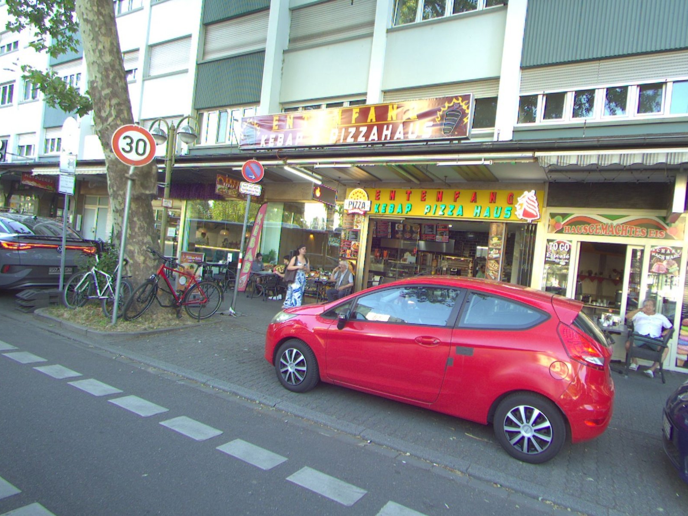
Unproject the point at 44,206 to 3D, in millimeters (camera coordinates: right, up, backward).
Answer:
(-14148, 2334, -21078)

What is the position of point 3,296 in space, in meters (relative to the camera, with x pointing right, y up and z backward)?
(-6.83, -0.74, -8.92)

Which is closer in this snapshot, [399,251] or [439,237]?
[439,237]

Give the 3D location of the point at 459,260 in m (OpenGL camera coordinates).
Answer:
(4.29, -0.09, -15.50)

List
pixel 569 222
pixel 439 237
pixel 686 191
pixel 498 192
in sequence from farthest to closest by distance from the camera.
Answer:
1. pixel 439 237
2. pixel 498 192
3. pixel 569 222
4. pixel 686 191

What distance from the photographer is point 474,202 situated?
31.4ft

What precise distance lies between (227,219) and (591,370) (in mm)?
20722

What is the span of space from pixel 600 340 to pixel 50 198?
949 inches

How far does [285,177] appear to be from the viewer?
39.7ft

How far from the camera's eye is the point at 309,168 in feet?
35.1

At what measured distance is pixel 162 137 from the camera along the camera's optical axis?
1063 centimetres

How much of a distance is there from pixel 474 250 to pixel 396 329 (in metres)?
12.1

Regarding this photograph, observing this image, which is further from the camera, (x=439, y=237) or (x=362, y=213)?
(x=439, y=237)

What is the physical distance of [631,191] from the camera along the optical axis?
7.97 meters

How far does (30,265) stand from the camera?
8177mm

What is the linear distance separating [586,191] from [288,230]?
8468 millimetres

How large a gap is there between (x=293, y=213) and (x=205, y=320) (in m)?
6.39

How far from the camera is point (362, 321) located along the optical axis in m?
4.45

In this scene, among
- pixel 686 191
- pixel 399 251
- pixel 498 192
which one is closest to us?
pixel 686 191

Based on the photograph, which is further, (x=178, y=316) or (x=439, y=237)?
(x=439, y=237)

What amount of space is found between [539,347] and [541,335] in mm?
104

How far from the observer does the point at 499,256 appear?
9.38 m

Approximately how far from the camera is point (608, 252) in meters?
11.8
